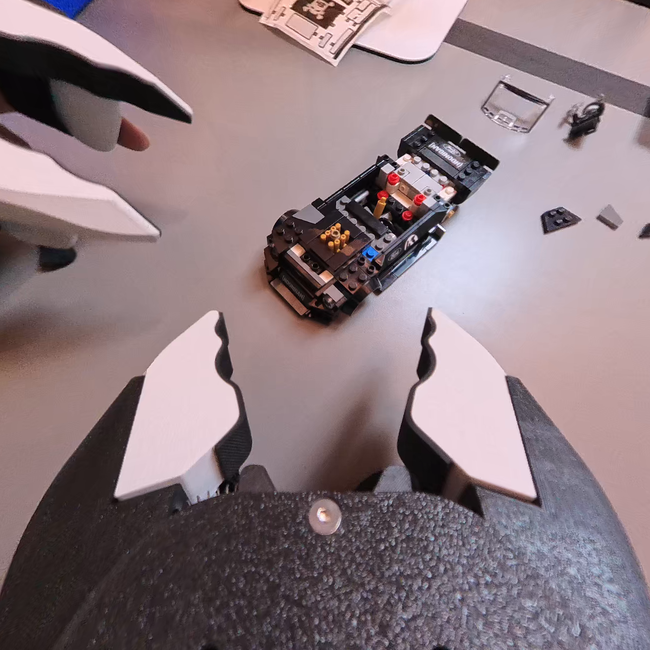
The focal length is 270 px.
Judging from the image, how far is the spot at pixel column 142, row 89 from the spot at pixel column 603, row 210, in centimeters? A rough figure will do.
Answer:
About 32 cm.
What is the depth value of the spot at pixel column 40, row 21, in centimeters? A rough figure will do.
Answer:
About 12 cm.
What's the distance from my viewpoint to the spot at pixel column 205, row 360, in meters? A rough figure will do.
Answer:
About 0.09 m.
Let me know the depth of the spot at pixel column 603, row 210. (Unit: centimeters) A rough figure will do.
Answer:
About 21 cm.
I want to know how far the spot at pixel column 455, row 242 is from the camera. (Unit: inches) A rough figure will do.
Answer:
About 8 in.
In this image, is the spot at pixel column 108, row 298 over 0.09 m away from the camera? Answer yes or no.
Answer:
Yes.
